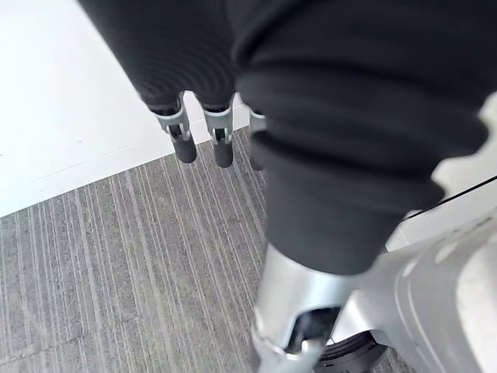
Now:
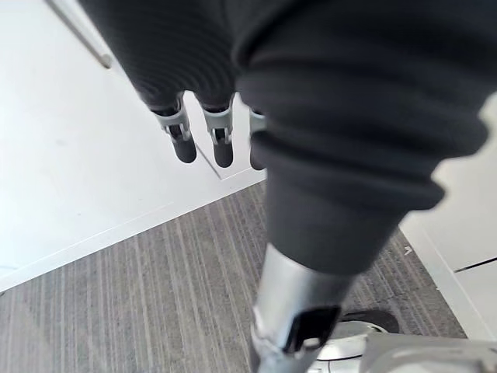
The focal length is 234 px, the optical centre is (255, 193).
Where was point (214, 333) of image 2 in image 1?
[171, 290]
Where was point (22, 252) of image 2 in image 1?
out of view
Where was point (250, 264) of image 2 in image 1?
[210, 221]
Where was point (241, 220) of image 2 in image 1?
[202, 175]
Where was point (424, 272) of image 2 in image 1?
hidden
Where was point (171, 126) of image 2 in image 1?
on the gripper
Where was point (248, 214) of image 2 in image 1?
[209, 169]
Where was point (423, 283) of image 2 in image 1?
hidden
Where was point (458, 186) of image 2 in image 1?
hidden
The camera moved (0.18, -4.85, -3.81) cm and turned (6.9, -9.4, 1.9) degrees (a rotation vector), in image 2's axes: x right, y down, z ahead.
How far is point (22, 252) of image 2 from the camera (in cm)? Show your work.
Match in image 1: out of view, so can't triangulate
Estimated depth: about 71.2 cm
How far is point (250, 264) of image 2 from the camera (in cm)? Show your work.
Match in image 1: (210, 221)
Lens distortion: small
With the camera's turn undone = (210, 221) rotated by (-6.9, 9.4, -1.9) degrees = (250, 250)
Parallax in y = 250 - 264 = -14 px
Pixels from centre = 250 - 193 = 57 px
Depth = (focal length * move down - pixels from centre * move ahead) / parallax = (234 * (-4.85) - 57 * (-3.81)) / (-14) = (-1134.9 - (-217.17)) / (-14) = -917.73 / (-14) = 65.6 cm
